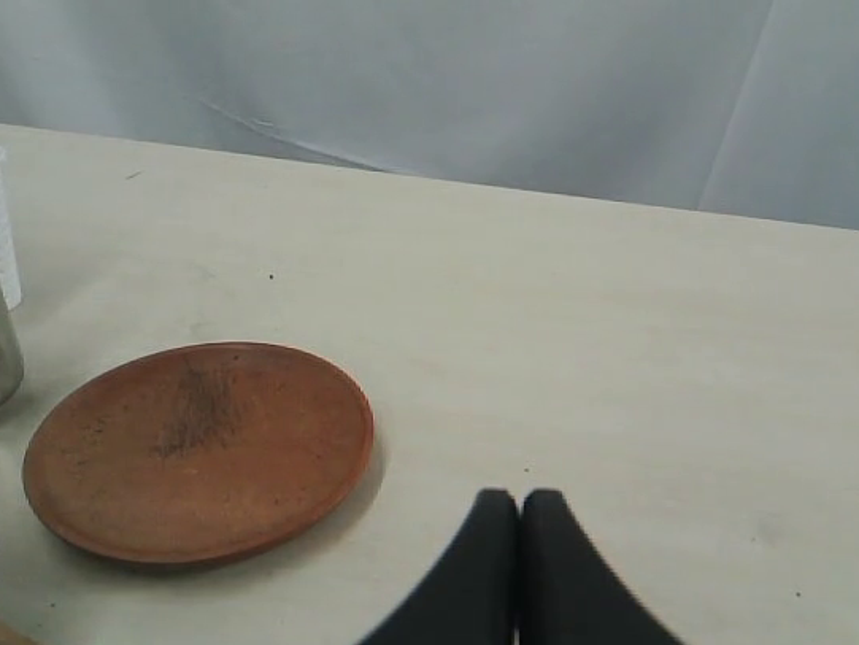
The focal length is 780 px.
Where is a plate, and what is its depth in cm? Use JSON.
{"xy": [197, 453], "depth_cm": 37.6}
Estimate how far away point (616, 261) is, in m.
0.585
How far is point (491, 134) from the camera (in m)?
0.892
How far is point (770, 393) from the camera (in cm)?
46.0
